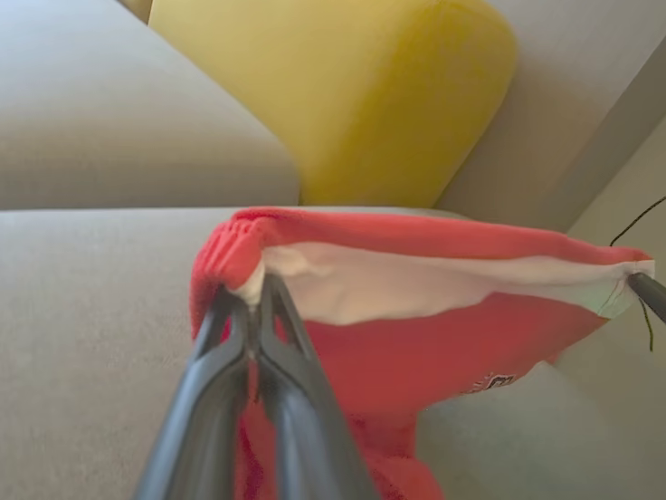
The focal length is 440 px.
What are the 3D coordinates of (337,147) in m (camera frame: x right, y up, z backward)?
(0.006, 0.184, -0.808)

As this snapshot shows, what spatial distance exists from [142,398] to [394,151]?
26.73 inches

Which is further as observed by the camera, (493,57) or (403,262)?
(493,57)

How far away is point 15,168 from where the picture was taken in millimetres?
445

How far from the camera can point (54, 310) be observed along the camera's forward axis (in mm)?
255

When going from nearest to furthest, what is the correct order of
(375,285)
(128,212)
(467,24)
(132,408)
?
(375,285), (132,408), (128,212), (467,24)

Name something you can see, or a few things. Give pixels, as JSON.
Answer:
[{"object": "garment", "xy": [420, 340]}]

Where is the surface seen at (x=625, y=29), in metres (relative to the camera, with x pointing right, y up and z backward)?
(0.466, 0.355, -0.783)

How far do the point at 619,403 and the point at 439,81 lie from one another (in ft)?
1.74

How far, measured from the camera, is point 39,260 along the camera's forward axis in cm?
28.5

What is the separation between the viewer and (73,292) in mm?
274

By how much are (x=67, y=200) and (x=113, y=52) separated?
427 mm

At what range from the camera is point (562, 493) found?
354 millimetres

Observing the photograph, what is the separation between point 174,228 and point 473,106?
655 mm

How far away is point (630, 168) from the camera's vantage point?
99.6cm

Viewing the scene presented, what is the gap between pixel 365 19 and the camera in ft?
2.50

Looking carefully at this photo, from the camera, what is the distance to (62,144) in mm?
485

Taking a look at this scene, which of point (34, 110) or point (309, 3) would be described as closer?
point (34, 110)
